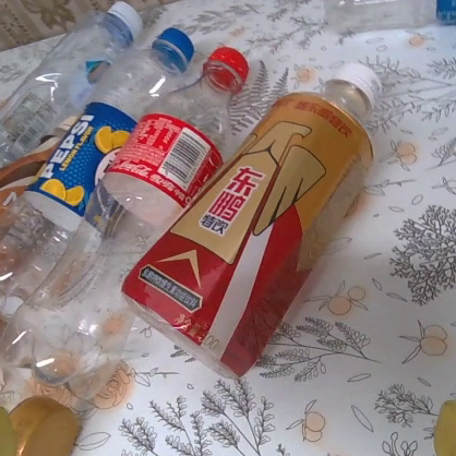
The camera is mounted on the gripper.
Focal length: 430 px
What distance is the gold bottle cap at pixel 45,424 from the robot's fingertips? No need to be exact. Looks like 16 centimetres.
